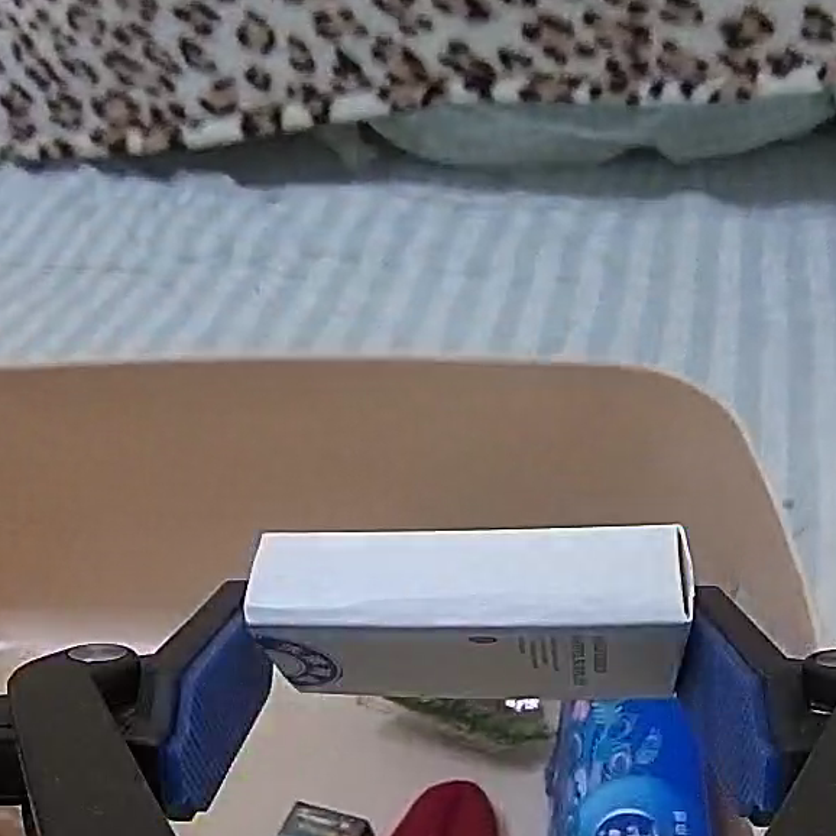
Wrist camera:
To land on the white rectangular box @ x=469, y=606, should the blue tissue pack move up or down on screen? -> up
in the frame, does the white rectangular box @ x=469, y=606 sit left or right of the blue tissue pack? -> left
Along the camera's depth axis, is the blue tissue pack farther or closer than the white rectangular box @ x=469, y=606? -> farther
